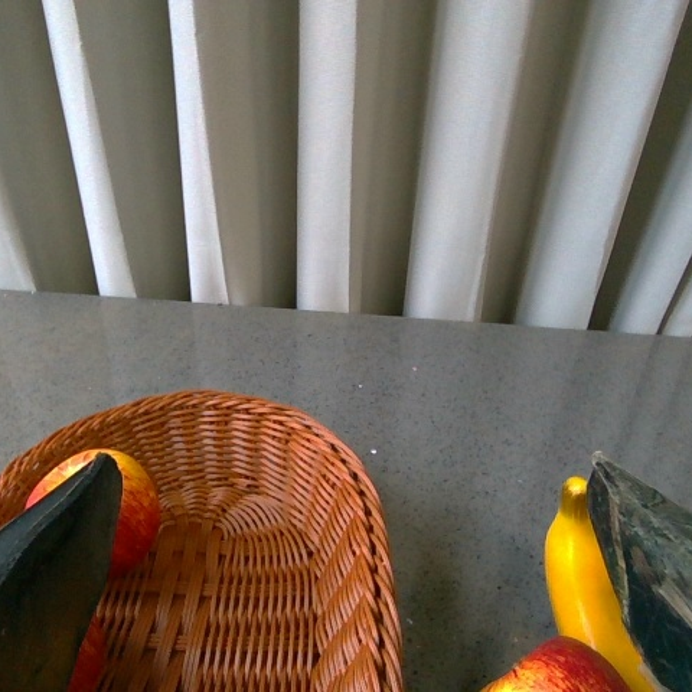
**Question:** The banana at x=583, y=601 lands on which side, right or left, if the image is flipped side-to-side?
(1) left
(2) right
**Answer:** 1

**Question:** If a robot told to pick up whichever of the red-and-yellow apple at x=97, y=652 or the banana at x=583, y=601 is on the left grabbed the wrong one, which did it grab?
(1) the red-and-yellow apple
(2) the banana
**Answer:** 2

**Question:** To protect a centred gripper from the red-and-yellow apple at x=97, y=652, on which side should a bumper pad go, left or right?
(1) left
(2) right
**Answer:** 1

